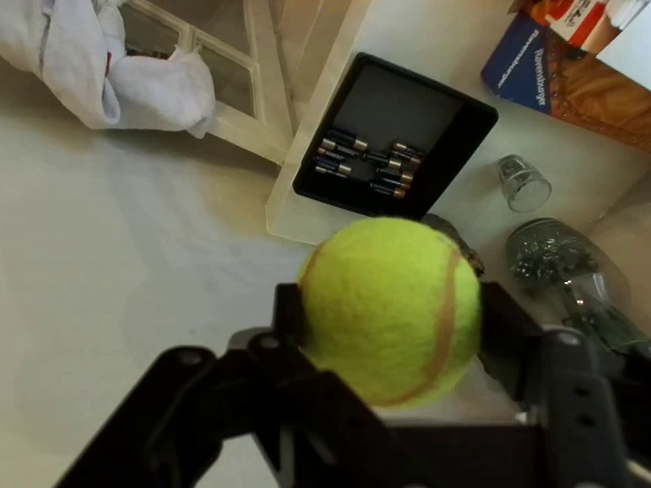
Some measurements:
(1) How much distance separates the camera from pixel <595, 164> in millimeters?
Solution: 666mm
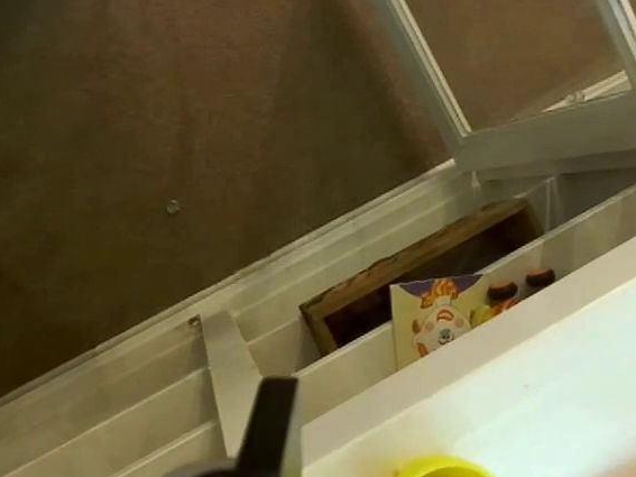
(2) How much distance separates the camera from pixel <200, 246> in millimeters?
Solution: 1412mm
